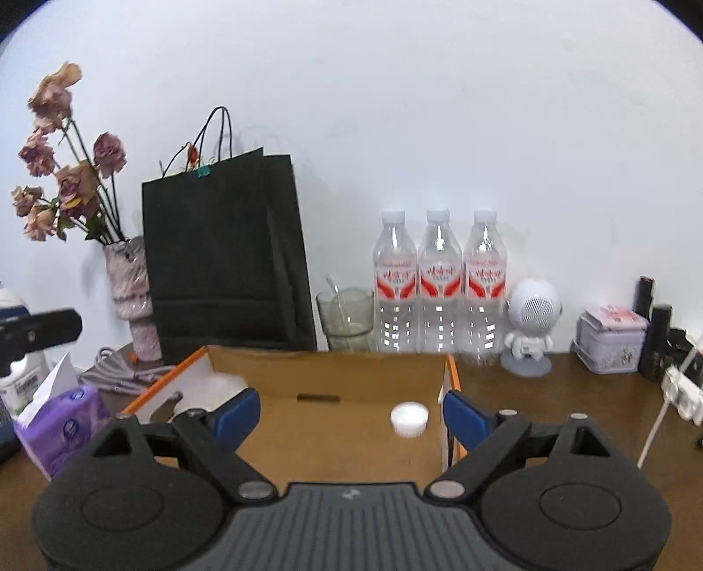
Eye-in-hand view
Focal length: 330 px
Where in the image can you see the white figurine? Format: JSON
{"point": [530, 330]}
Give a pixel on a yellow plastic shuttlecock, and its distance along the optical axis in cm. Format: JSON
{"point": null, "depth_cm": null}
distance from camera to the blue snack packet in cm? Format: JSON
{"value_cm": null}
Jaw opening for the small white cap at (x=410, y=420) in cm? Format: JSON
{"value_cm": 4}
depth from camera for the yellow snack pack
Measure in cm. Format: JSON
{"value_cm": null}
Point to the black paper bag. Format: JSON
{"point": [224, 259]}
